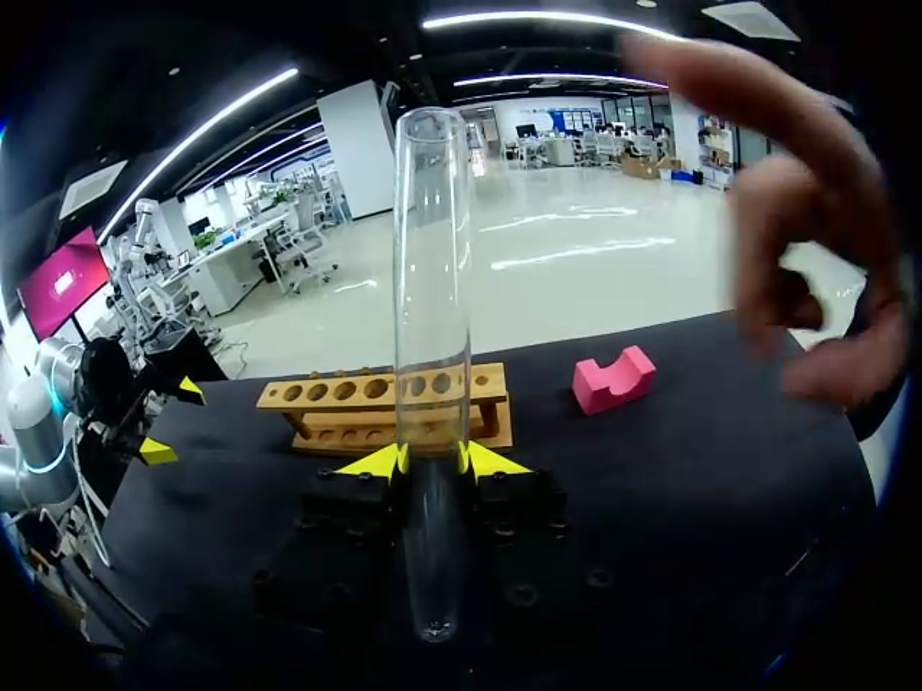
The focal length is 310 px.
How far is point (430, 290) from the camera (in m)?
0.094
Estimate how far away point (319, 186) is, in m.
4.570
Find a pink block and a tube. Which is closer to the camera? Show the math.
Pink block: pixel (610, 387), depth ~ 25.3 cm
Tube: pixel (434, 183), depth ~ 9.5 cm
Comparison: 9.5 < 25.3
Answer: tube
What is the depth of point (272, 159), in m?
5.015
